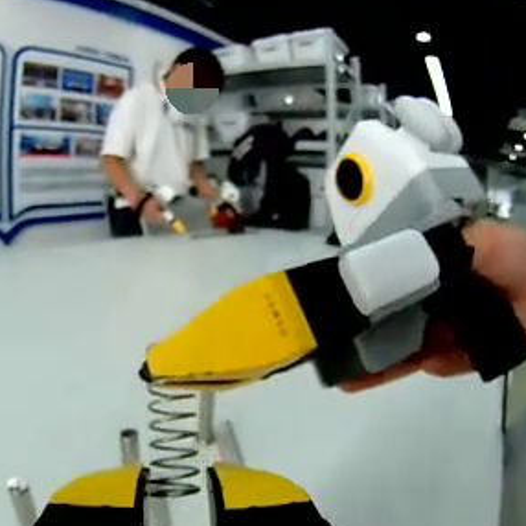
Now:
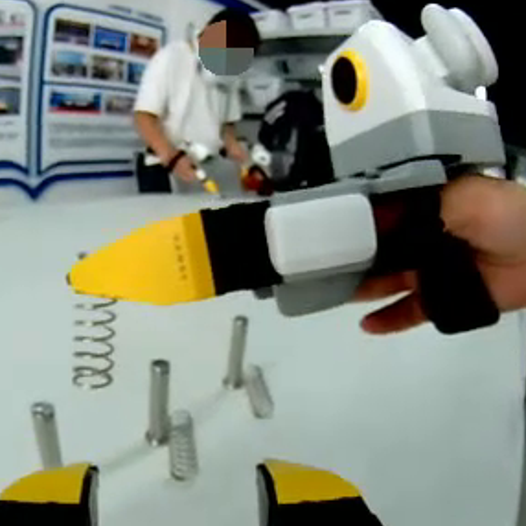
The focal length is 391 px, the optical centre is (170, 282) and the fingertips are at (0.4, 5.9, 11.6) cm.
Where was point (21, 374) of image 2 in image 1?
[0, 441]
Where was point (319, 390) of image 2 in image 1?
[289, 445]
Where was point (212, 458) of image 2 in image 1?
[185, 518]
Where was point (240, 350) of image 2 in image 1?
[210, 408]
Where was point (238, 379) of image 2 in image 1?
[209, 436]
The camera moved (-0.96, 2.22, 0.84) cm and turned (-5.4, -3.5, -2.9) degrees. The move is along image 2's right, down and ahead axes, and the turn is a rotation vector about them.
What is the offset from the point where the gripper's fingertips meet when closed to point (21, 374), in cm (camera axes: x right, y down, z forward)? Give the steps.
Same point in image 1: (0, 441)
Lens distortion: too large to triangulate
Estimated depth: about 29.8 cm
Right of the camera: about -12.2 cm
Down from the camera: about 7.5 cm
Offset = (right, down, depth) - fingertips = (-12.2, 7.5, 29.8) - (0.4, 5.9, 11.6) = (-12.6, 1.6, 18.2) cm
If I closed now, would that point be between the fingertips? no
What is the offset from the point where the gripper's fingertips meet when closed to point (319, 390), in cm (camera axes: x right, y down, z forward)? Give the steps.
Same point in image 1: (289, 445)
Lens distortion: too large to triangulate
Estimated depth: about 29.5 cm
Right of the camera: about 12.2 cm
Down from the camera: about 8.9 cm
Offset = (right, down, depth) - fingertips = (12.2, 8.9, 29.5) - (0.4, 5.9, 11.6) = (11.8, 3.0, 17.9) cm
If I closed now, would that point be between the fingertips? no
